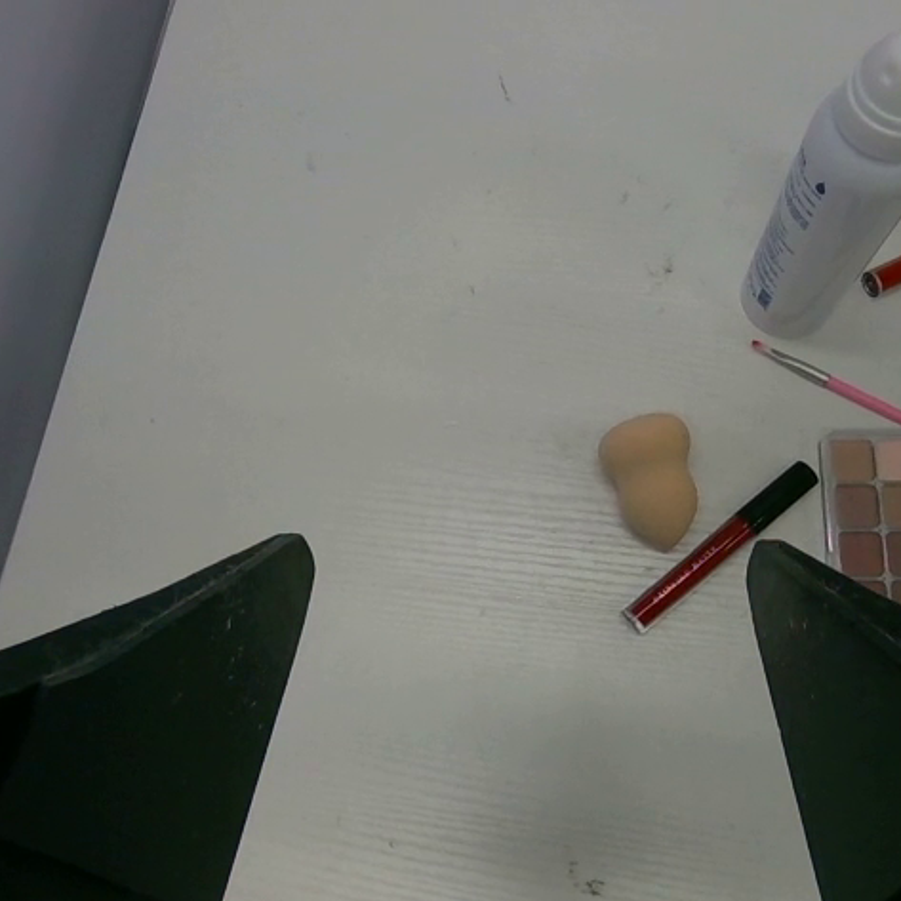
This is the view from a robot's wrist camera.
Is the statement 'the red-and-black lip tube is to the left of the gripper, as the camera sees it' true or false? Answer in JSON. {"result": "false"}
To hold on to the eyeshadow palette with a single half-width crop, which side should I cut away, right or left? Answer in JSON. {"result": "left"}
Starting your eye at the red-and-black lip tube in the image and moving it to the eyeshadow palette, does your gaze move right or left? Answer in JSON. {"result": "right"}
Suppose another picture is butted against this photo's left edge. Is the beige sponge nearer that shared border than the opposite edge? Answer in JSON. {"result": "no"}
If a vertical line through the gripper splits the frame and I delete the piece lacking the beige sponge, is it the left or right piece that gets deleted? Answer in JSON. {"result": "left"}
